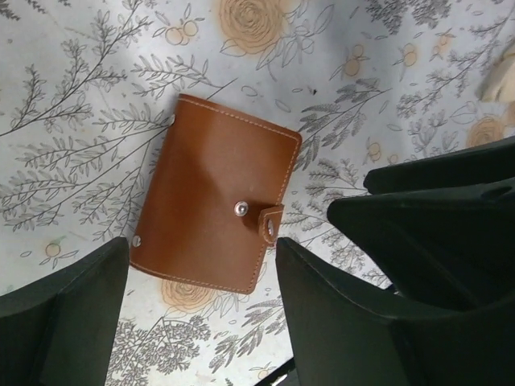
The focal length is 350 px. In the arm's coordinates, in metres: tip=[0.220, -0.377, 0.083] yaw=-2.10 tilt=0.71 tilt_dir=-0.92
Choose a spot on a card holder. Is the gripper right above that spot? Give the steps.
Card holder: at (208, 227)
Where the gripper would land: (177, 210)
Offset right in the picture ~ 0.018 m
Offset up in the picture ~ -0.010 m
Picture right, in the arm's axes = (cos(yaw), sin(yaw)) = (cos(-2.10), sin(-2.10)) = (-0.505, -0.863)
Picture up, in the arm's axes = (-sin(yaw), cos(yaw)) = (0.863, -0.505)
Move = offset right * picture right + offset up * picture up = 0.018 * (-0.505, -0.863) + (-0.010) * (0.863, -0.505) = (-0.018, -0.010) m
Target = tip + move = (0.220, -0.377) + (-0.018, -0.010) = (0.202, -0.387) m
Distance to move = sqrt((-0.018)**2 + (-0.010)**2) = 0.021 m
Lined up (within 0.02 m)? 0.021 >= 0.02, so no
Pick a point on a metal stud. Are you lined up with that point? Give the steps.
Metal stud: at (241, 207)
Where the gripper would land: (177, 210)
Offset right in the picture ~ 0.037 m
Offset up in the picture ~ 0.001 m
Picture right, in the arm's axes = (cos(yaw), sin(yaw)) = (cos(-2.10), sin(-2.10)) = (-0.505, -0.863)
Picture up, in the arm's axes = (-sin(yaw), cos(yaw)) = (0.863, -0.505)
Move = offset right * picture right + offset up * picture up = 0.037 * (-0.505, -0.863) + 0.001 * (0.863, -0.505) = (-0.018, -0.032) m
Target = tip + move = (0.220, -0.377) + (-0.018, -0.032) = (0.202, -0.409) m
Distance to move = sqrt((-0.018)**2 + (-0.032)**2) = 0.037 m
Lined up (within 0.02 m)? 0.037 >= 0.02, so no
